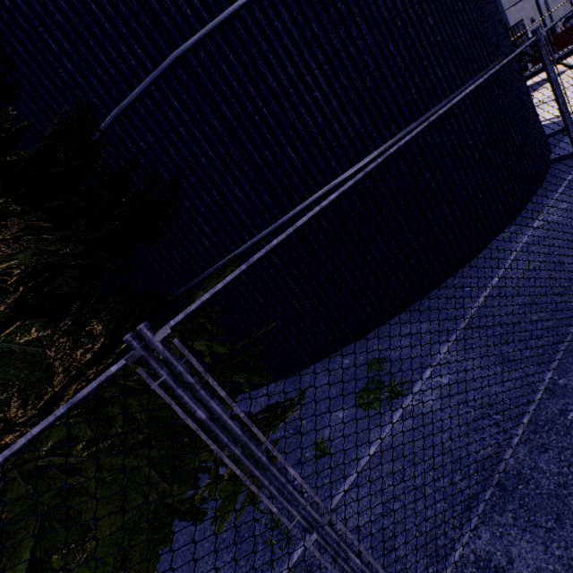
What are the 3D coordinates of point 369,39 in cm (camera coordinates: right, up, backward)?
(143, 425, -494)

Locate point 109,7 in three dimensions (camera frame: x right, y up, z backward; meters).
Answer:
(-2.74, 4.32, -4.44)

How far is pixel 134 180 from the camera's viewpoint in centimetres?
534

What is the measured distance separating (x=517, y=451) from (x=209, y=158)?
228 inches

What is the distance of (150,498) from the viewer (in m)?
3.19

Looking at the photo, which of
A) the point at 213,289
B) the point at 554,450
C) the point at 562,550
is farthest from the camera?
the point at 554,450

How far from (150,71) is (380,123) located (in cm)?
401

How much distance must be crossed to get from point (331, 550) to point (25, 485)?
110 inches

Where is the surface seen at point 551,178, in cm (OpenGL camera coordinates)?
(637, 259, -687)

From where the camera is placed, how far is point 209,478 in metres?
2.95

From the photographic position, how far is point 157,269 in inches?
238

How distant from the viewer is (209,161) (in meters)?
5.09

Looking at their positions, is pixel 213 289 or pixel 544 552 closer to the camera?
pixel 213 289

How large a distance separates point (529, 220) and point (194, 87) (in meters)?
6.97

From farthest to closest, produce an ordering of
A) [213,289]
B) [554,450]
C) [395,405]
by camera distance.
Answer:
1. [395,405]
2. [554,450]
3. [213,289]

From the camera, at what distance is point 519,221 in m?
6.17

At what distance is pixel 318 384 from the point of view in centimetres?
566

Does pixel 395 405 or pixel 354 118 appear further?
pixel 354 118

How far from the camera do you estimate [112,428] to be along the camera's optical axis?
337cm

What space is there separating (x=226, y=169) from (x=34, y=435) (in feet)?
15.6

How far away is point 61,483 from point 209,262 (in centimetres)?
387

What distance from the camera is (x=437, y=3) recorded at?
5414 millimetres

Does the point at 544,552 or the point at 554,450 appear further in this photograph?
the point at 554,450
